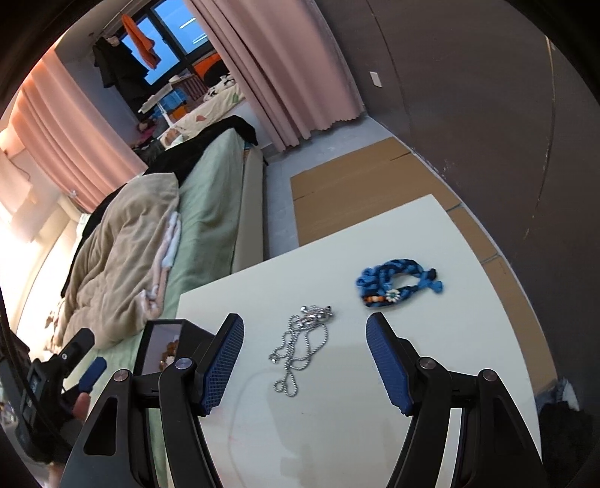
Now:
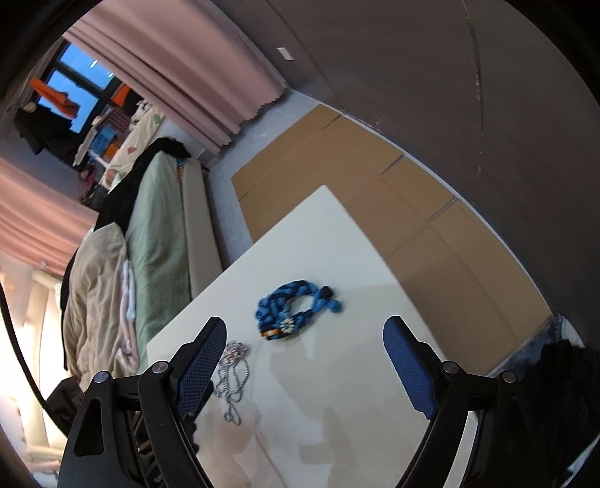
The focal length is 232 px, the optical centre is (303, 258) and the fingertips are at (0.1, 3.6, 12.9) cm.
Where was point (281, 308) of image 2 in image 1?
[387, 279]
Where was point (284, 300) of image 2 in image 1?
[393, 272]
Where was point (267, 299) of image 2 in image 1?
[376, 269]
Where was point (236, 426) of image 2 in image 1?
[290, 397]
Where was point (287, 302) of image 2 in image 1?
[394, 275]
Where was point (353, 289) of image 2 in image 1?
[453, 278]
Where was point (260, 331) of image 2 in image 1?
[362, 296]
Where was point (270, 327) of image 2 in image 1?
[375, 294]
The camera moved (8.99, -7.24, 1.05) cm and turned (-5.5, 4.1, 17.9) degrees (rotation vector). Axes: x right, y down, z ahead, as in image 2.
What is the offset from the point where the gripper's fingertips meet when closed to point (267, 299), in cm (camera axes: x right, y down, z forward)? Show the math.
Match in image 1: (376, 269)
Lens distortion: small
With the camera's turn undone = (376, 269) rotated by (5.5, -4.1, -17.9) degrees = (355, 227)
Parallax in x = 355 − 267 = 88 px
Pixels from centre = 355 − 303 = 52 px
Depth = (focal length × move right − pixels from centre × move ahead) ÷ parallax = (232 × 8.99 − 52 × 1.05) ÷ 88 = (2085.68 − 54.6) ÷ 88 = 2031.08 ÷ 88 = 23.1 cm
Right of the camera = (x − centre x) × depth ÷ focal length = (267 − 303) × 23.1 ÷ 232 = -3.6 cm
Down from the camera = (y − centre y) × depth ÷ focal length = (299 − 258) × 23.1 ÷ 232 = 4.1 cm
From the fingertips = (right, down, depth) − fingertips = (-3.6, 4.1, 23.1) − (0.1, 3.6, 12.9) = (-3.7, 0.5, 10.2) cm
Between the fingers? no
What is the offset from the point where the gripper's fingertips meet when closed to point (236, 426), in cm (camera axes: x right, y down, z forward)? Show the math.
Match in image 1: (290, 397)
Lens distortion: too large to triangulate
Depth by eye ≈ 21.0 cm
Right of the camera ≈ -7.8 cm
Down from the camera ≈ 19.6 cm
From the fingertips = (right, down, depth) − fingertips = (-7.8, 19.6, 21.0) − (0.1, 3.6, 12.9) = (-7.9, 16.0, 8.1) cm
Between the fingers? no
